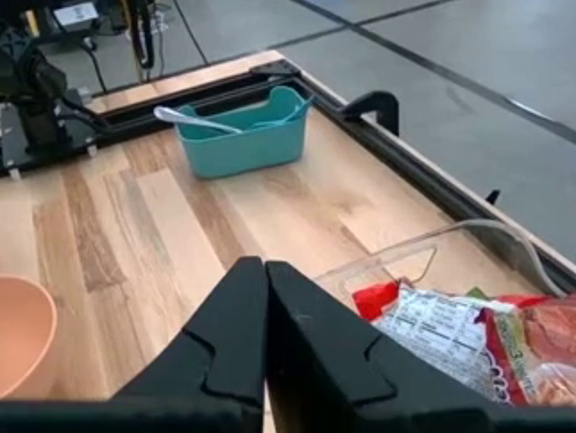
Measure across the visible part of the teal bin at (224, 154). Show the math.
True size: about 14.7 cm
Opposite edges: (188, 161), (306, 115)
Size in the image = sqrt((306 - 188)^2 + (161 - 115)^2) = 127 px
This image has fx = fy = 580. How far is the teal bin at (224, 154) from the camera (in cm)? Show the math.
Depth = focal length * true size / size in the image = 580 * 14.7 / 127 = 67.1 cm
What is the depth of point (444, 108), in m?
2.523
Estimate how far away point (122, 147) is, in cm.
80.6
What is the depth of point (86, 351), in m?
0.502
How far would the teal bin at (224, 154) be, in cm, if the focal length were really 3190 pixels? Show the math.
Depth = focal length * true size / size in the image = 3190 * 14.7 / 127 = 369.2 cm
